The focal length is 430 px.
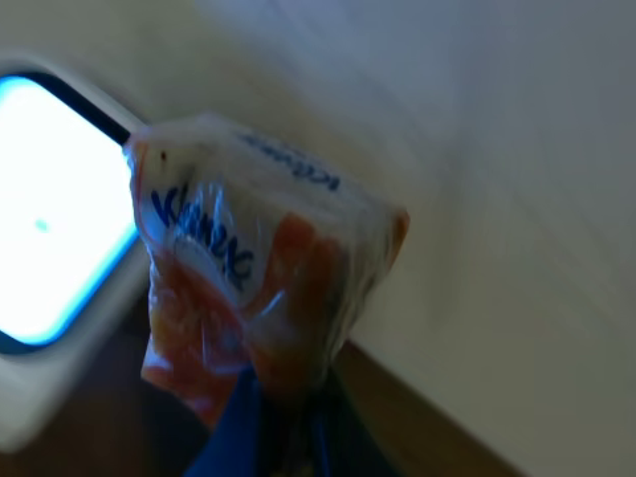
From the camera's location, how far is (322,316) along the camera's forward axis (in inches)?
2.96

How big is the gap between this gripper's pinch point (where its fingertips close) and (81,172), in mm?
104

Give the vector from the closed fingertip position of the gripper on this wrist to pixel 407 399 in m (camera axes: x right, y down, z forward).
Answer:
(0.072, 0.080, 0.218)

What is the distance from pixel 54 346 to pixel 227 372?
0.248 ft

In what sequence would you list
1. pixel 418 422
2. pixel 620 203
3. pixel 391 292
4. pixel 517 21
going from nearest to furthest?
pixel 517 21, pixel 620 203, pixel 391 292, pixel 418 422

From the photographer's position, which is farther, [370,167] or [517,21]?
[370,167]

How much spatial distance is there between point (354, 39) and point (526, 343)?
192 mm

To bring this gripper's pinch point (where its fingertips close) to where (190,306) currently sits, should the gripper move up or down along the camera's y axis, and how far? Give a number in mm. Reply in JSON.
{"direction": "up", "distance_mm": 19}

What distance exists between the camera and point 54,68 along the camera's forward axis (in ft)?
0.460

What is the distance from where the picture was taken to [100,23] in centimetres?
17.7

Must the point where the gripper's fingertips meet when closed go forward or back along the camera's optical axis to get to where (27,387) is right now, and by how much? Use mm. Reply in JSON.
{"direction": "forward", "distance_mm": 32}

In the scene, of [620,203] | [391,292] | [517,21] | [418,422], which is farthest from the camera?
[418,422]

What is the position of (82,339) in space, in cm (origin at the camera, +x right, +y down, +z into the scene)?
(-7.8, 3.4, 13.5)

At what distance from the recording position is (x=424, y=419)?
0.316 metres

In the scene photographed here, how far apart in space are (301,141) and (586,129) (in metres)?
0.107

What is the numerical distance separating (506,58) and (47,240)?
16.4 centimetres

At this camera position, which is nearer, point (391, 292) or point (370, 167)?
point (370, 167)

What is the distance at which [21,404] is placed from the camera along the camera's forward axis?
128 millimetres

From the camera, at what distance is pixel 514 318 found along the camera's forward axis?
0.781 feet

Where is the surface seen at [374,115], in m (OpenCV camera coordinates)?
(0.022, -0.049, 0.176)

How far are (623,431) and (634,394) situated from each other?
0.150 feet

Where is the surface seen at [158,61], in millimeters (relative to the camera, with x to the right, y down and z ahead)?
(-71, -78, 184)

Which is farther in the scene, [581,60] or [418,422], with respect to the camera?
[418,422]

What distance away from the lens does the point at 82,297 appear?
0.137 m

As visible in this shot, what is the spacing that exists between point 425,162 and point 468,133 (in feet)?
0.069

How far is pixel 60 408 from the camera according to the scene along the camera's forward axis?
0.180 metres

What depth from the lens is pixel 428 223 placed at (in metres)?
0.209
